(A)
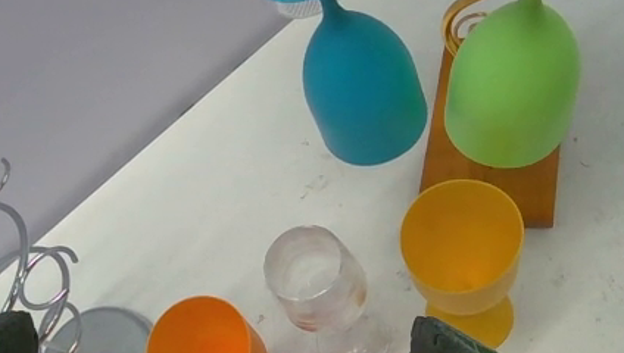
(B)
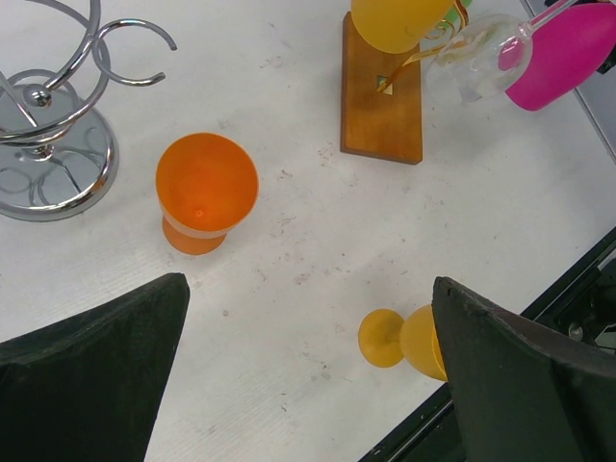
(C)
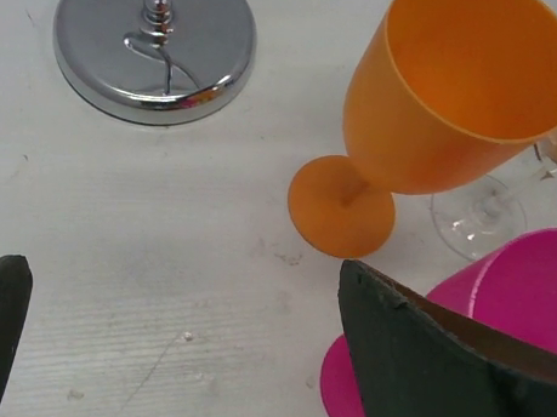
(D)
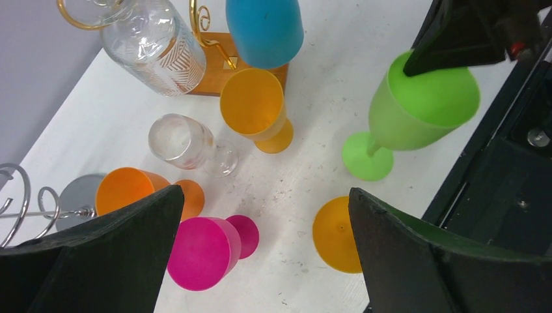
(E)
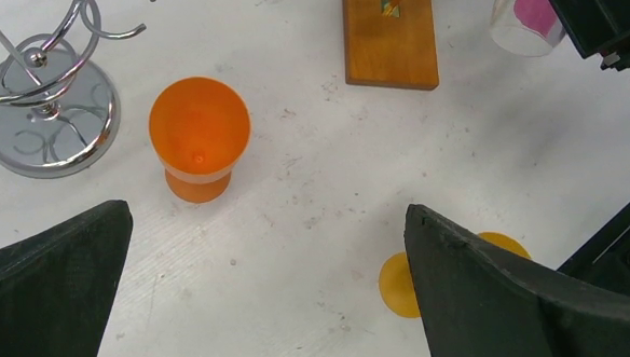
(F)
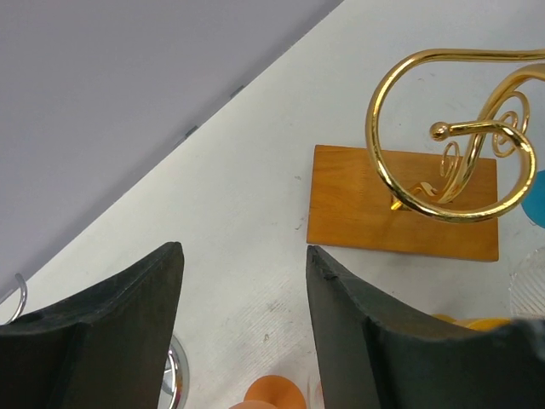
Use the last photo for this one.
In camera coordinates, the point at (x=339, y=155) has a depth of 47 centimeters.
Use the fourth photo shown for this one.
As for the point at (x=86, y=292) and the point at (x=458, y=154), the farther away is the point at (x=458, y=154).
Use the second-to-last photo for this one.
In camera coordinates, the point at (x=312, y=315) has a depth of 53 centimeters.
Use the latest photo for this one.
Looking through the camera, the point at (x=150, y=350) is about 10 centimeters away.
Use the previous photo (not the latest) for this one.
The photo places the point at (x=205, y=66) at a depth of 56 centimeters.
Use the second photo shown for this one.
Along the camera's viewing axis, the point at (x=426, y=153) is 62 centimeters out.
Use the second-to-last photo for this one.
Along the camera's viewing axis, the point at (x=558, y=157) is 65 centimeters out.
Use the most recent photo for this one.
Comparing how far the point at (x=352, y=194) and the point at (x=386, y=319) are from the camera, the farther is the point at (x=352, y=194).
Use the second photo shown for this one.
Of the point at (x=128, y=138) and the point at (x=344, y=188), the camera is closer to the point at (x=128, y=138).
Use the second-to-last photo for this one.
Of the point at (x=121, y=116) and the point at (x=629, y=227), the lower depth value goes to the point at (x=121, y=116).
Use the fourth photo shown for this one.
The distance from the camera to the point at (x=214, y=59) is 52 centimeters.
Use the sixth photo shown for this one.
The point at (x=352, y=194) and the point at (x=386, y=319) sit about 39 centimeters from each other.
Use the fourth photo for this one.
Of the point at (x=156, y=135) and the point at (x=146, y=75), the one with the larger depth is the point at (x=156, y=135).
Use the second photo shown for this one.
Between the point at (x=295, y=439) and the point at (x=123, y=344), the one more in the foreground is the point at (x=123, y=344).
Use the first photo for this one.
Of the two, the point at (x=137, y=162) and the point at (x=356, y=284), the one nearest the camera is the point at (x=356, y=284).
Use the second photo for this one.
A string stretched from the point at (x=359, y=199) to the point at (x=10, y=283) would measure 41 centimeters.
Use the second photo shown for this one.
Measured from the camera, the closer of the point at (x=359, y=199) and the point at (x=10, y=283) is the point at (x=10, y=283).
